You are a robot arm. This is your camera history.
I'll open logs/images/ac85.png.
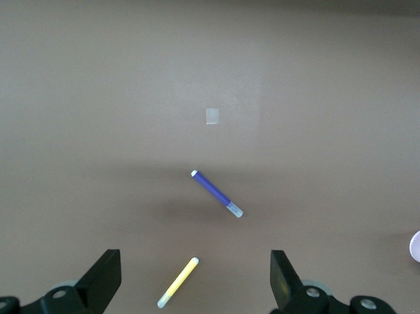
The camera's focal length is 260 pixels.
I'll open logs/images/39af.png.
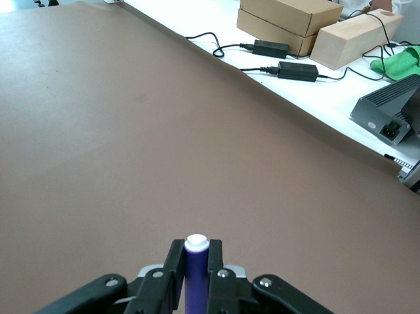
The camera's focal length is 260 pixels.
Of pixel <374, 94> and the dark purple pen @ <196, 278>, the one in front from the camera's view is the dark purple pen @ <196, 278>.
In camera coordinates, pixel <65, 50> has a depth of 0.705 m.
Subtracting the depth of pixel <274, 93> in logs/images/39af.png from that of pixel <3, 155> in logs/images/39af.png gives -0.190 m.
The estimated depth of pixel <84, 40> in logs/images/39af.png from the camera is 0.753 m.
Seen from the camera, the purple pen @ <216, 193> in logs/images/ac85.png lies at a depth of 0.509 m.
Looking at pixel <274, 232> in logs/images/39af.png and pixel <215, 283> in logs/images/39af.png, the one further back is pixel <274, 232> in logs/images/39af.png.
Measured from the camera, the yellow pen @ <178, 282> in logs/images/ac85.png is 0.527 m away.
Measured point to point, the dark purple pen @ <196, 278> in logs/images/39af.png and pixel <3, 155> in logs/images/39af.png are 0.464 m apart.
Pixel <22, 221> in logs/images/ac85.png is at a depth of 0.510 m.
